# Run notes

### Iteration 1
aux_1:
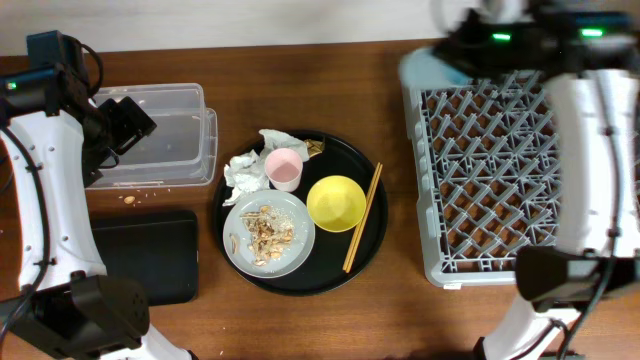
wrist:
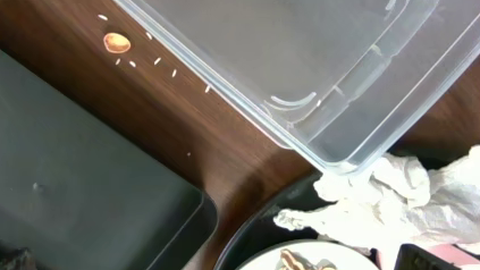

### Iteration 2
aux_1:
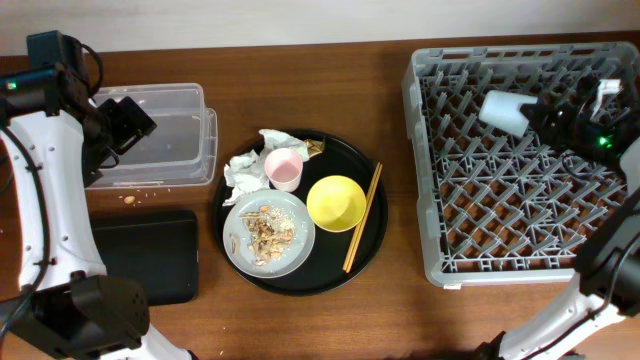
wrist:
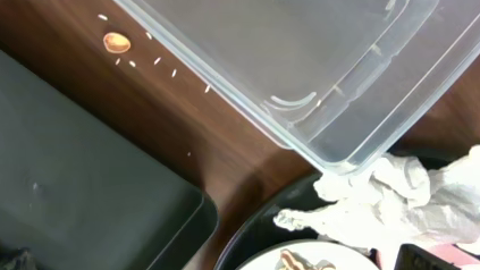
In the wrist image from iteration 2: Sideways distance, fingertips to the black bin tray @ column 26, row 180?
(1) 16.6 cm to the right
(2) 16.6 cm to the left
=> 2
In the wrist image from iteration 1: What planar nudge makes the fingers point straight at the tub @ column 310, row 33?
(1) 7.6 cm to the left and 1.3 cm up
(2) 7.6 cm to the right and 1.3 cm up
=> 2
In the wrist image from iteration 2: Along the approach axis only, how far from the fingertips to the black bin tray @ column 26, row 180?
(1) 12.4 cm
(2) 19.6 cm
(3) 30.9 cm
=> 2
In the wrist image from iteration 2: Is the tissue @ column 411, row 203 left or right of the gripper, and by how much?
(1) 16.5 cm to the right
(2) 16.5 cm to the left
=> 1
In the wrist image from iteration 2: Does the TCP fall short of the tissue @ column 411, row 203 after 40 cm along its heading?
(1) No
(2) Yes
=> 1
